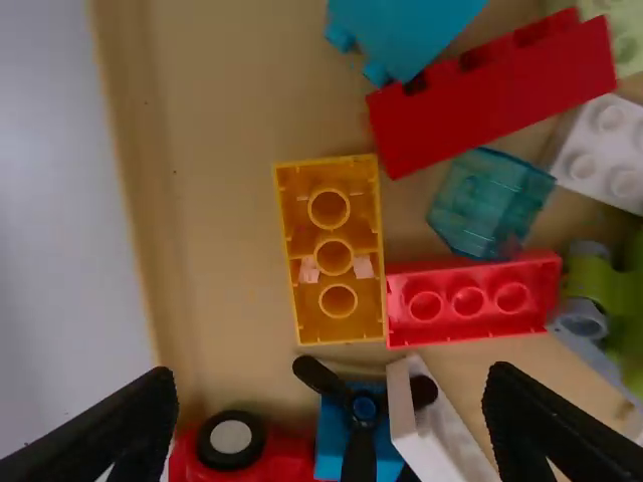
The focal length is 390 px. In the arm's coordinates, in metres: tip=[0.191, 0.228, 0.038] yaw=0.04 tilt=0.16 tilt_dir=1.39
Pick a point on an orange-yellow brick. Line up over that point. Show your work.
Orange-yellow brick: pixel (367, 242)
Spot straight below the gripper: (326, 298)
Gap right in the picture ≈ 0.014 m
Gap up in the picture ≈ 0.021 m
Picture right, in the arm's axes = (cos(yaw), sin(yaw)) = (cos(0.04), sin(0.04)) = (0.999, 0.040)
Picture up, in the arm's axes = (-sin(yaw), cos(yaw)) = (-0.040, 0.999)
Move = gap right · picture right + gap up · picture up = 0.014 · (0.999, 0.040) + 0.021 · (-0.040, 0.999) = (0.013, 0.022) m
Target = tip + move = (0.191, 0.228) + (0.013, 0.022) = (0.204, 0.250) m
Distance to move = √(0.013² + 0.022²) = 0.026 m
Lined up already (within 0.02 m)? 0.026 ≥ 0.02, so no
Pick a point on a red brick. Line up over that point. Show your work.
Red brick: pixel (472, 302)
Spot straight below the gripper: (326, 298)
Gap right in the picture ≈ 0.057 m
Gap up in the picture ≈ -0.006 m
Picture right, in the arm's axes = (cos(yaw), sin(yaw)) = (cos(0.04), sin(0.04)) = (0.999, 0.040)
Picture up, in the arm's axes = (-sin(yaw), cos(yaw)) = (-0.040, 0.999)
Move = gap right · picture right + gap up · picture up = 0.057 · (0.999, 0.040) + (-0.006) · (-0.040, 0.999) = (0.057, -0.004) m
Target = tip + move = (0.191, 0.228) + (0.057, -0.004) = (0.248, 0.224) m
Distance to move = √(0.057² + (-0.004)²) = 0.057 m
Lined up already (within 0.02 m)? 0.057 ≥ 0.02, so no
